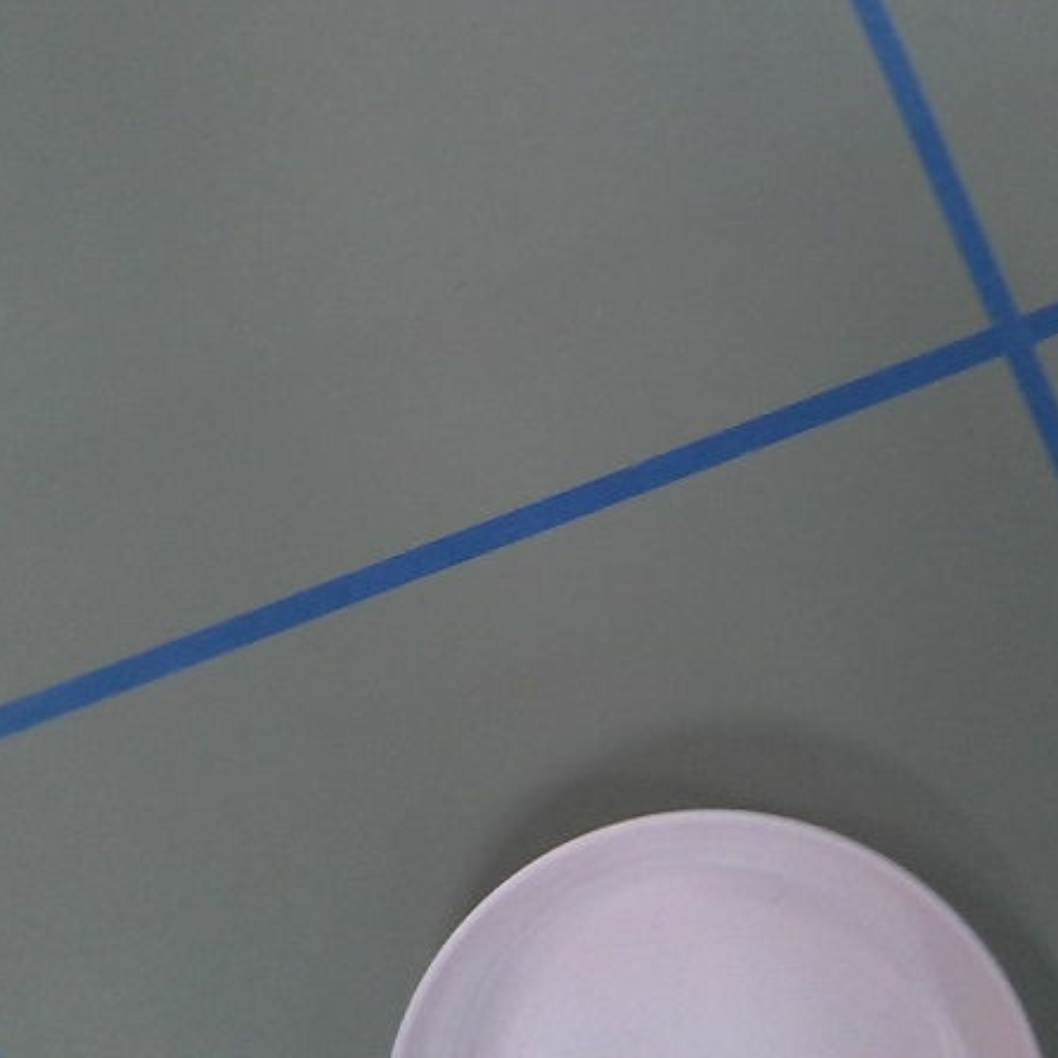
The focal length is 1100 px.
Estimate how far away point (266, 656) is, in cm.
35.4
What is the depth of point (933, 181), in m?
0.358
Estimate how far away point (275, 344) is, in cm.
35.6
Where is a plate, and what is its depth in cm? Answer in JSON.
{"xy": [694, 933], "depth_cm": 34.7}
